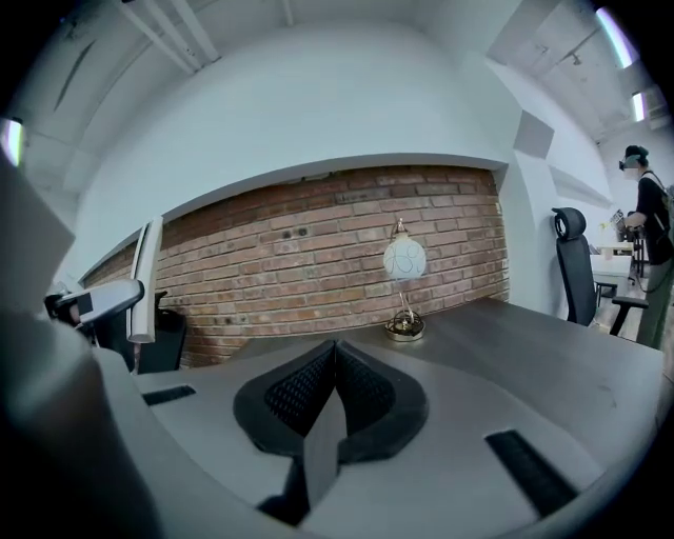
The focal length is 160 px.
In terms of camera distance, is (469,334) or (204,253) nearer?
(469,334)

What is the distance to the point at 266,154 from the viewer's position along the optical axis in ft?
1.63

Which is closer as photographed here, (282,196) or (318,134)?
(318,134)

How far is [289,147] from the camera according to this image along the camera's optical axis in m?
0.50

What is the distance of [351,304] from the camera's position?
0.66 m

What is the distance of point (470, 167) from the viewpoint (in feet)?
2.02

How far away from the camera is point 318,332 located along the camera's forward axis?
660 millimetres

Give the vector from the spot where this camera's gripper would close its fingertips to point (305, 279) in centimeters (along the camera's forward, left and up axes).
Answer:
(54.7, 13.2, 0.0)

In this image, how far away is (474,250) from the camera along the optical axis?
0.64m

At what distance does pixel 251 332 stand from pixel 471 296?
3.527 ft

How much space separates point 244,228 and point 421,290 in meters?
0.83

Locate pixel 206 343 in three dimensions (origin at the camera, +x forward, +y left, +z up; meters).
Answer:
(0.678, 0.728, -0.425)

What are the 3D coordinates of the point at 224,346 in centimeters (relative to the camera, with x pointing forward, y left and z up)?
(67.6, 59.6, -41.9)

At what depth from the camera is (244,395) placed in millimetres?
50

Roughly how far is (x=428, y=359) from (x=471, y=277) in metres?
0.52

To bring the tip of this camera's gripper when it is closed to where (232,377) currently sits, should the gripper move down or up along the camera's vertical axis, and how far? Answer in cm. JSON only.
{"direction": "down", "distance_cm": 28.9}

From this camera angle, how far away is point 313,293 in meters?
0.66

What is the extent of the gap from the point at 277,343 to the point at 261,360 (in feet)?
0.39

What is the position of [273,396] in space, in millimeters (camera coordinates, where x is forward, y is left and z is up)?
(57, 29, -58)

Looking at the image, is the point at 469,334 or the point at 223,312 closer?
the point at 469,334

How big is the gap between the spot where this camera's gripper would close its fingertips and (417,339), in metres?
0.49

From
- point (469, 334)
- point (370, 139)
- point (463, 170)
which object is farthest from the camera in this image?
point (463, 170)

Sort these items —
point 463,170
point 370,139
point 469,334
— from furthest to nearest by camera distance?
point 463,170 → point 370,139 → point 469,334

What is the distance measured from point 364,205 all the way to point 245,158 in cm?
51.9

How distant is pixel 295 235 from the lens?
64.7 cm

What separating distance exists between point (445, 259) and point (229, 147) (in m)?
1.06

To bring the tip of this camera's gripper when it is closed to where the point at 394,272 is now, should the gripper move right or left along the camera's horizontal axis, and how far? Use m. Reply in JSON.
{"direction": "right", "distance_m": 0.167}
